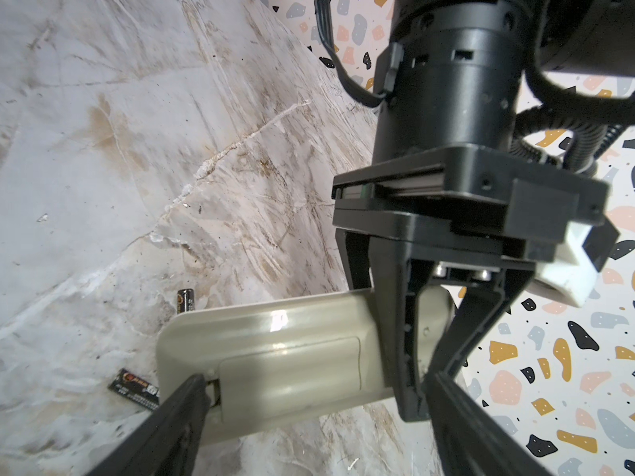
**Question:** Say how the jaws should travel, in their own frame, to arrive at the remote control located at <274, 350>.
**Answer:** The move is 1.6 cm to the left, 0.6 cm up and 1.0 cm forward.

